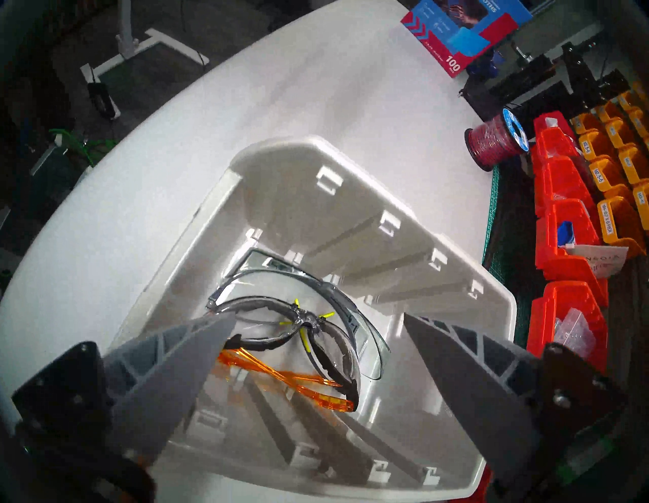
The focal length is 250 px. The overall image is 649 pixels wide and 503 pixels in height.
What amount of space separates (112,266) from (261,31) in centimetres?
193.4

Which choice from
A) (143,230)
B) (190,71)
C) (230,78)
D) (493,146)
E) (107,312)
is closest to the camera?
(107,312)

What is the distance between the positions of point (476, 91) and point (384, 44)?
290 mm

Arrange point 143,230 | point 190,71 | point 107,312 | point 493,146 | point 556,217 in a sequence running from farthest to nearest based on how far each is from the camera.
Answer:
point 190,71 → point 493,146 → point 556,217 → point 143,230 → point 107,312

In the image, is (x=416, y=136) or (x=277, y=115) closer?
(x=277, y=115)

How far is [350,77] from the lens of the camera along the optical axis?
1.122 ft

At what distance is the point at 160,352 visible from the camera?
0.223ft

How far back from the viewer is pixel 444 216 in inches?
14.14

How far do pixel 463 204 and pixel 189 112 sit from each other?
1.335 ft

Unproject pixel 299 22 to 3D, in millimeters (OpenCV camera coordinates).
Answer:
(-32, -352, 329)

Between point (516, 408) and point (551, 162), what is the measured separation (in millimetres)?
476

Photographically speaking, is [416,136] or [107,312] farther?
[416,136]

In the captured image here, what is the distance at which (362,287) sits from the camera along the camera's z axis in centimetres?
22.1

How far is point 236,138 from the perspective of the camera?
0.789 ft

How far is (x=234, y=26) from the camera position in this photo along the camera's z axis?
1.331 metres

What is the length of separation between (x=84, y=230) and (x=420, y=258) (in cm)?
25.3

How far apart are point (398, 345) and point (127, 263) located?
25.5cm

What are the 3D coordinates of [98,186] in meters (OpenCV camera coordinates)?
(-0.185, -0.052, 0.176)

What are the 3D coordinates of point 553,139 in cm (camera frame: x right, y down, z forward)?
(44.5, -21.0, 37.7)

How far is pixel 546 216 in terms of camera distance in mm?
304

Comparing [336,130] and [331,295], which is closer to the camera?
[331,295]

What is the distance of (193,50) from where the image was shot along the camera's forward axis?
45.61 inches

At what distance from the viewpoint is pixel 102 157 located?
0.855 metres
